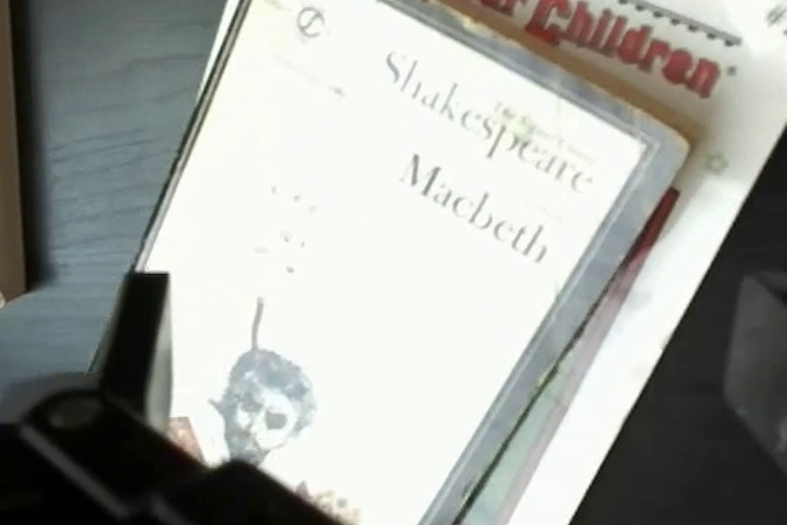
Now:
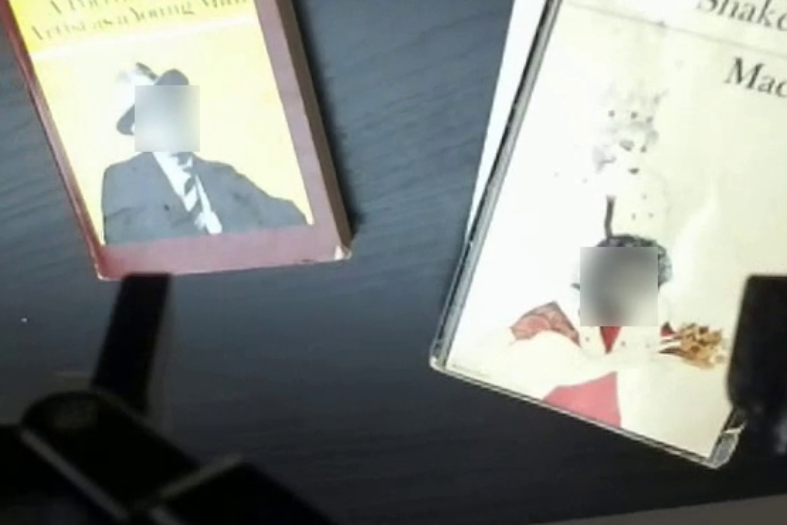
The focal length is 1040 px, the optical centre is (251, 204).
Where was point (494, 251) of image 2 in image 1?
hidden
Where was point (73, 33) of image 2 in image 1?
out of view
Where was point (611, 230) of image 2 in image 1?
[258, 341]
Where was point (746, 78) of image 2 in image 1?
[421, 182]
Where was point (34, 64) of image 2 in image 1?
out of view
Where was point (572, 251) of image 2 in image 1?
[213, 357]
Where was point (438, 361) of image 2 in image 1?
hidden
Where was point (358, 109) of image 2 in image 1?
[54, 137]
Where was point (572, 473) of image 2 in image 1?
out of view
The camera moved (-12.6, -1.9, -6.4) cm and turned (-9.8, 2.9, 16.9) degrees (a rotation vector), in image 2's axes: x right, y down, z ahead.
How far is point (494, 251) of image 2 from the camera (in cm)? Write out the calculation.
Match in image 1: hidden, so can't triangulate
Depth ~ 35.7 cm
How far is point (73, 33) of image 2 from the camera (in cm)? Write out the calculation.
Match in image 1: out of view, so can't triangulate
Depth ~ 37.4 cm
